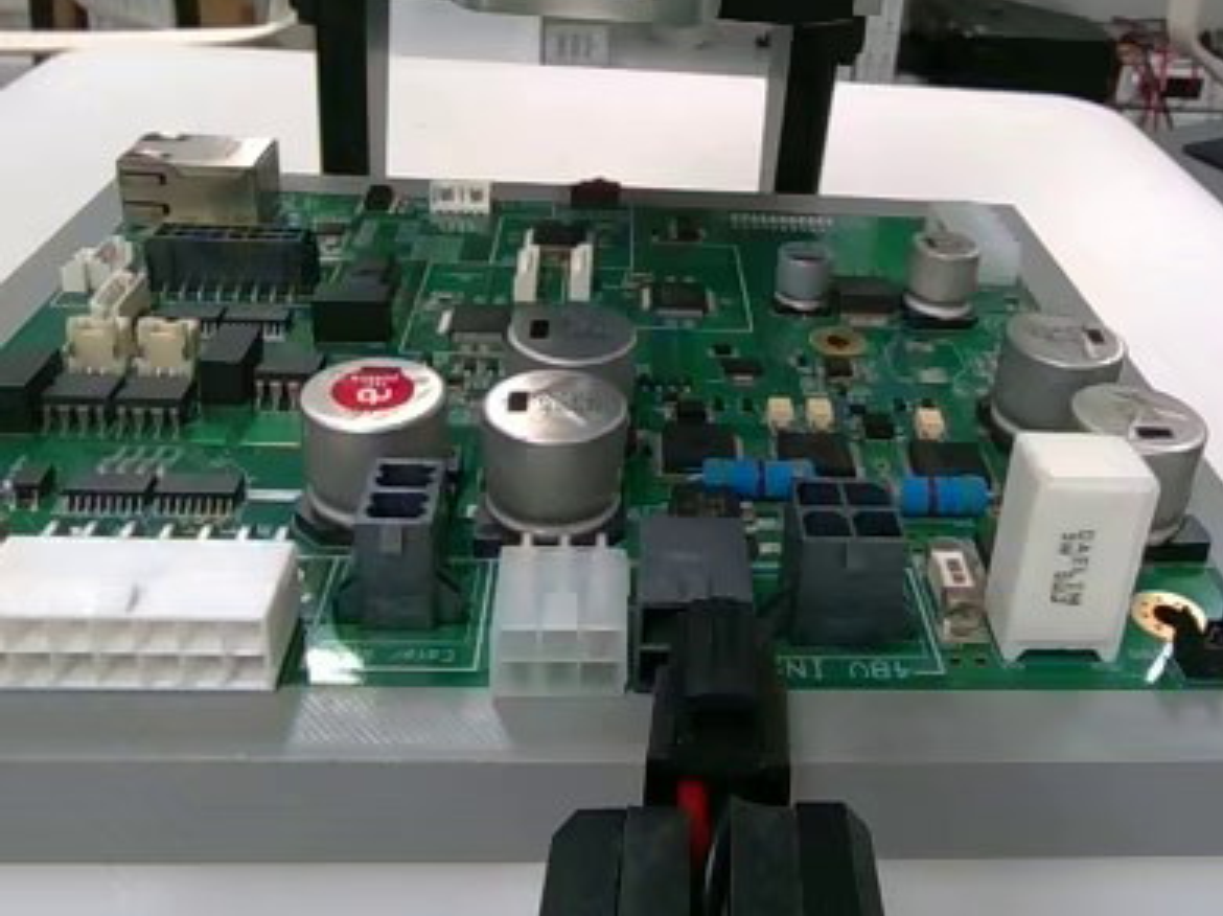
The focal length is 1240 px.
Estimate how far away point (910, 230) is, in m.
0.256
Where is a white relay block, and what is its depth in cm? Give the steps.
Pixel: (1067, 537)
Edges: (1048, 651), (1092, 433)
Size in pixels = √((1092 - 1048)² + (651 - 433)²) = 222 px
Actual size ≈ 2.5 cm
Depth = focal length × actual size / size in pixels = 1240 × 2.5 / 222 = 14.0 cm
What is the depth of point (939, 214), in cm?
25.1
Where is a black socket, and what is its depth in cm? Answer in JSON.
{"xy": [694, 569], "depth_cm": 13.6}
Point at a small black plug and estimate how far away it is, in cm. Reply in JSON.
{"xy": [713, 688], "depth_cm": 11.4}
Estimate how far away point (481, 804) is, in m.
0.126
